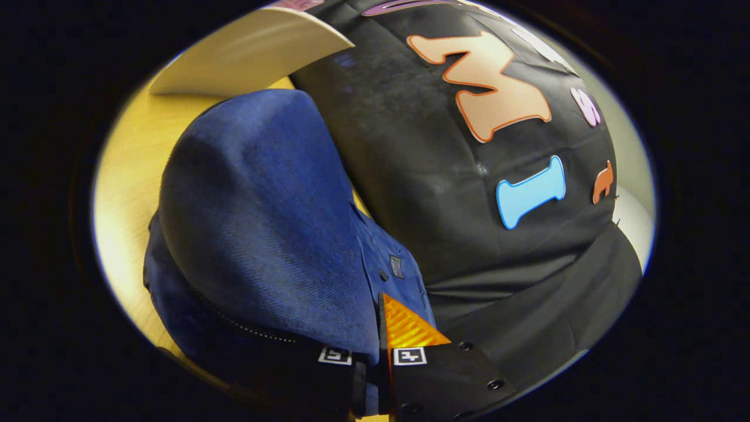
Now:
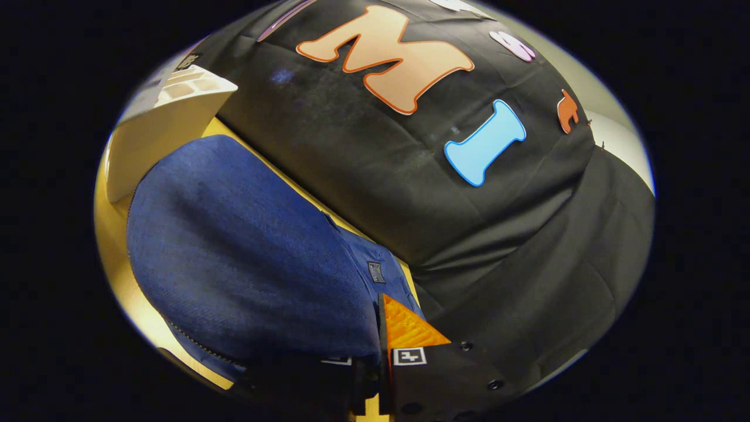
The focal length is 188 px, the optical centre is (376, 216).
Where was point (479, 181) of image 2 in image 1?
[512, 226]
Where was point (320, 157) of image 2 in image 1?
[383, 150]
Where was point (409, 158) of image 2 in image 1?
[465, 183]
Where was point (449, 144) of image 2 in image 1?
[503, 182]
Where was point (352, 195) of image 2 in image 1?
[396, 198]
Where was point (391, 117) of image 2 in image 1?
[465, 138]
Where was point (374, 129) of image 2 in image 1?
[447, 144]
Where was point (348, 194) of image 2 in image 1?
[393, 196]
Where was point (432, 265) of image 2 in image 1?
[437, 289]
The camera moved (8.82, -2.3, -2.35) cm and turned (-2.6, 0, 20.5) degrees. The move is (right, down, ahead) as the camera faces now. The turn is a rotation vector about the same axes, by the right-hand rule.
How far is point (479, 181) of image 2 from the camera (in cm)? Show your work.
Same point in image 1: (512, 226)
Lens distortion: too large to triangulate
Depth ≈ 48.0 cm
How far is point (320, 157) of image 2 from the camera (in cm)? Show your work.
Same point in image 1: (383, 150)
Lens distortion: too large to triangulate
Depth ≈ 42.8 cm
